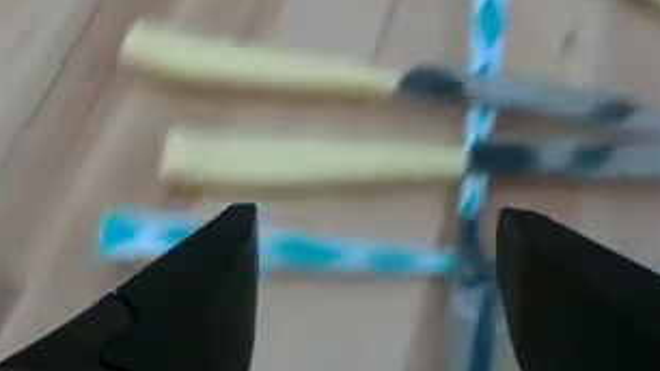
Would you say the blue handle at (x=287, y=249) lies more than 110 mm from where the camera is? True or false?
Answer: true
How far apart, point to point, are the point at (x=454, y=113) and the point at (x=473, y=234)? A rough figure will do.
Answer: ~51 mm
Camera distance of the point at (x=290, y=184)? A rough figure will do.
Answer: ~256 mm
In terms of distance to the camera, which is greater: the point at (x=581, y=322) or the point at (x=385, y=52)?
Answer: the point at (x=385, y=52)
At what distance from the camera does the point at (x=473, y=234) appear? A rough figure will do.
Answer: ~252 mm
